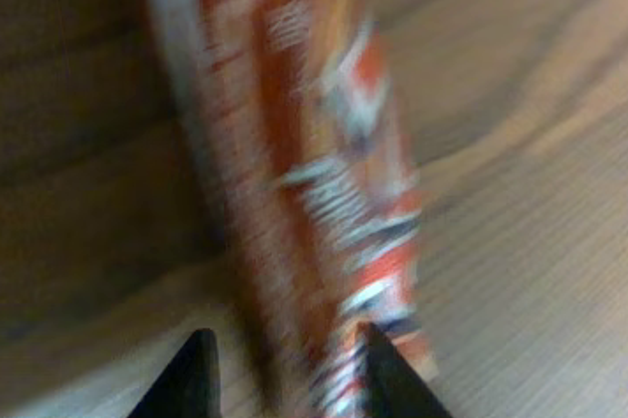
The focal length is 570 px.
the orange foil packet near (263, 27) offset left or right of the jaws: Left: 0.2 centimetres.
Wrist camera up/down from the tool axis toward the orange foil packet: Up.
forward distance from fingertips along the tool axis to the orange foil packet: 2.5 centimetres.
